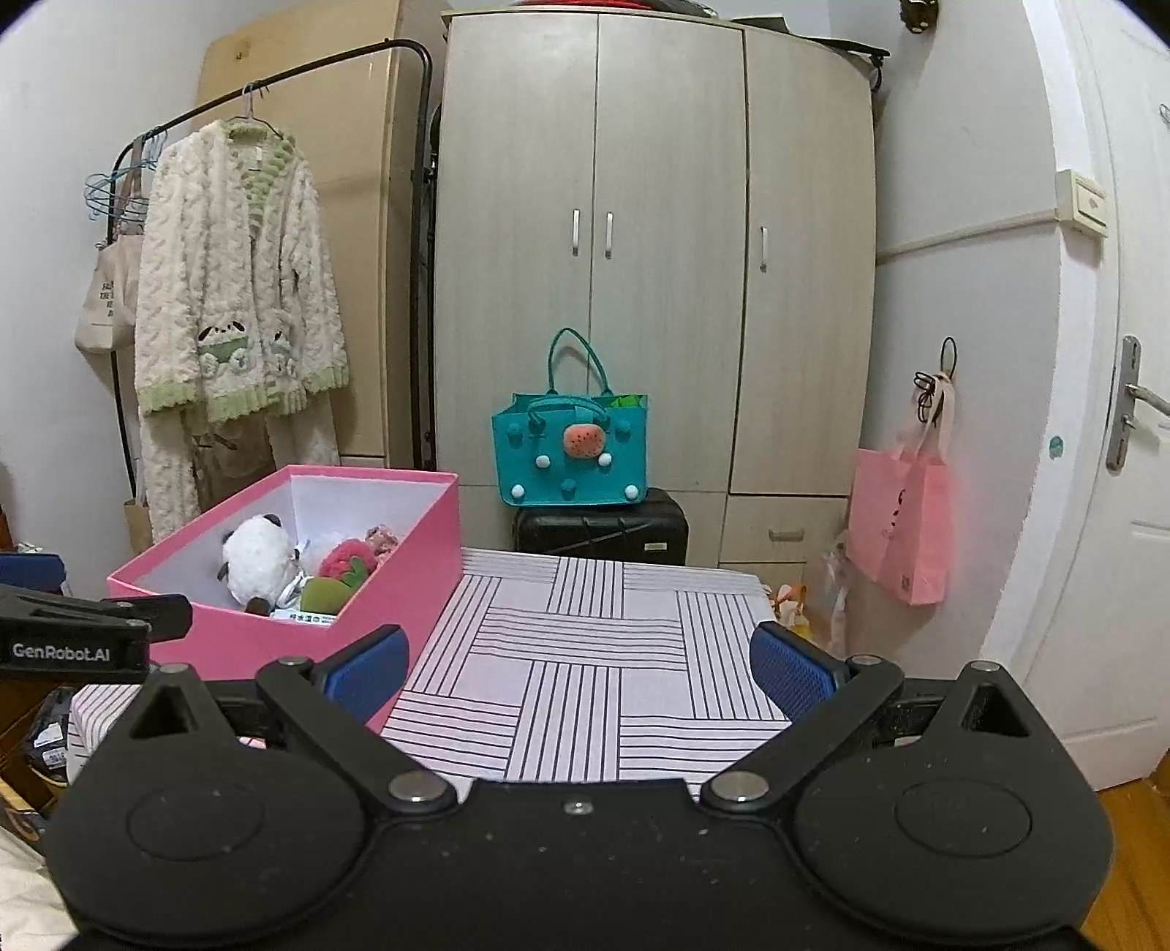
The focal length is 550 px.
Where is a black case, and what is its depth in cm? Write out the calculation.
Location: (599, 527)
Edge pixels: (512, 518), (688, 528)
Span in the image = sqrt((688 - 512)^2 + (528 - 518)^2) = 176 px
True span: about 35.6 cm
Distance = focal length * true span / span in the image = 550 * 35.6 / 176 = 111.2 cm
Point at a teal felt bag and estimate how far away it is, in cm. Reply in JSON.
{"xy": [570, 453], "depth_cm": 102.8}
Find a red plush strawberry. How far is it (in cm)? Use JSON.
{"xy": [344, 559], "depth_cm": 44.6}
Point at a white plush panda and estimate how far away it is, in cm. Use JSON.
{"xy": [256, 555], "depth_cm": 41.1}
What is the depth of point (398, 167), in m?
1.157
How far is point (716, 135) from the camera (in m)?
0.994
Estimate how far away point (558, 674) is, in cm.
41.4
